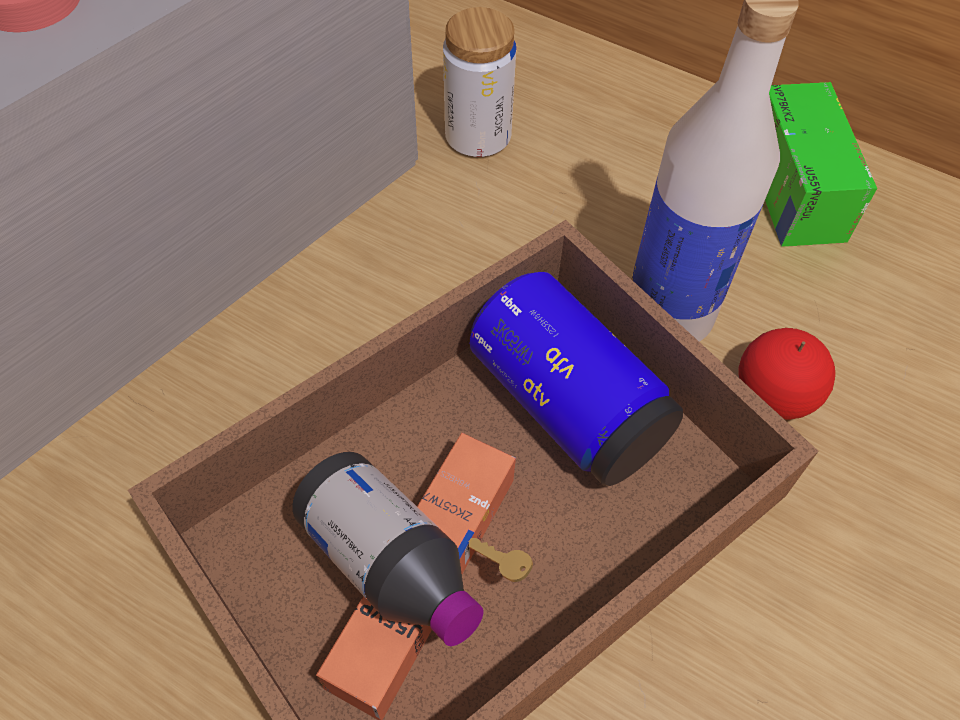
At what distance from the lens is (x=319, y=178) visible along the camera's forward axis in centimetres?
75.4

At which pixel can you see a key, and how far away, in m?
[505,561], 0.589 m

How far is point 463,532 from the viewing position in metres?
0.613

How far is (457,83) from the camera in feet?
2.584

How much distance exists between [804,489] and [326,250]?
17.35 inches

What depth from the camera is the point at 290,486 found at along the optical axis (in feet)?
2.207

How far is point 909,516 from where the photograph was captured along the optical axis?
2.198 feet

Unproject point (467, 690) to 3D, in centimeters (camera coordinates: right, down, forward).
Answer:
(-0.8, 21.7, 59.6)

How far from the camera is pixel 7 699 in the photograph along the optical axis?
592 millimetres

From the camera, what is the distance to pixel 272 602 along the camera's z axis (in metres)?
0.626

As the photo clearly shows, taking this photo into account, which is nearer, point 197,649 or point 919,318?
point 197,649

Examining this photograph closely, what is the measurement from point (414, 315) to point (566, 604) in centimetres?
23.3

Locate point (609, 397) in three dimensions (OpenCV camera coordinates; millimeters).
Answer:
(89, 26, 620)

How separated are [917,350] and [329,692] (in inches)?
21.07

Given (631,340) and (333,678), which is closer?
(333,678)

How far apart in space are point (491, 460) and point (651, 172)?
35.9 cm

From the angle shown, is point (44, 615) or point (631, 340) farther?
point (631, 340)

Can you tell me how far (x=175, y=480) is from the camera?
1.965 ft
